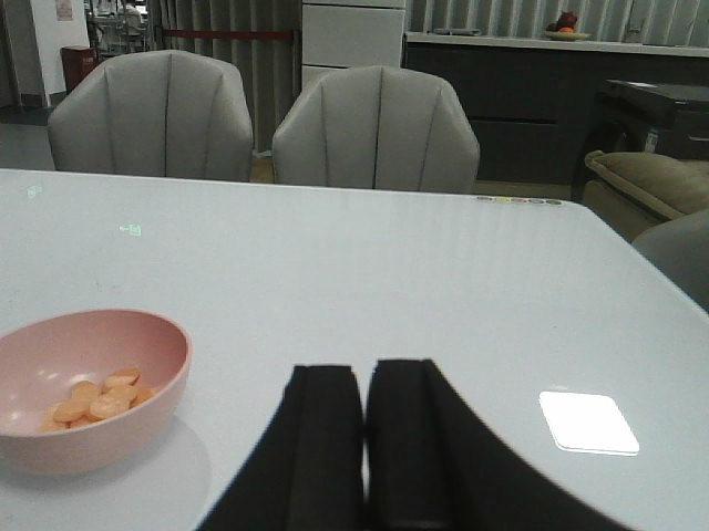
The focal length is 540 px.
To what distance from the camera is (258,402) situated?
40.5cm

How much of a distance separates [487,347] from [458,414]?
413 millimetres

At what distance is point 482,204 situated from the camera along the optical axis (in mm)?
883

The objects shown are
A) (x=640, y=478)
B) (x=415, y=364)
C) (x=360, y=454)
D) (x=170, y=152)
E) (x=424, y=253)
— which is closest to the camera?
(x=360, y=454)

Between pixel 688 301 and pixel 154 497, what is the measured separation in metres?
0.563

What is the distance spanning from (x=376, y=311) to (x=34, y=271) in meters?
0.367

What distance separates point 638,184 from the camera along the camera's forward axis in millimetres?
1427

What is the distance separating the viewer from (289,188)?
913mm

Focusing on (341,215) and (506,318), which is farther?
(341,215)

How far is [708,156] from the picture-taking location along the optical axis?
5.321 ft

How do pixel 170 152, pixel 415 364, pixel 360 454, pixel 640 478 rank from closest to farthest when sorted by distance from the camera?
pixel 360 454 → pixel 415 364 → pixel 640 478 → pixel 170 152

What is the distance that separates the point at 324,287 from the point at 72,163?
983 millimetres

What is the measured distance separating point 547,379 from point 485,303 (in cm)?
13.0

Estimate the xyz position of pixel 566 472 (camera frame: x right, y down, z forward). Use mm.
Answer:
(141, 144, 359)

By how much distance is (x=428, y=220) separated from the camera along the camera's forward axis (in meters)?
0.799

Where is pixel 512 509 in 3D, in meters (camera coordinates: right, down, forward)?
(0.021, 0.033, 0.071)

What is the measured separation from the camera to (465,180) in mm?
1231

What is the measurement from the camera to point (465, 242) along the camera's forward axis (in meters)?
0.723

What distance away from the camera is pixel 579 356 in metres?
0.488

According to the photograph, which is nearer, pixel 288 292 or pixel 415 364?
pixel 415 364

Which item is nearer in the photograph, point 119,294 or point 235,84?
point 119,294

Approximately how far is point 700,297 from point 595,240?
0.462 ft

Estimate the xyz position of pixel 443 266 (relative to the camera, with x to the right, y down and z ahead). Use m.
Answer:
(0.111, 0.016, 0.652)
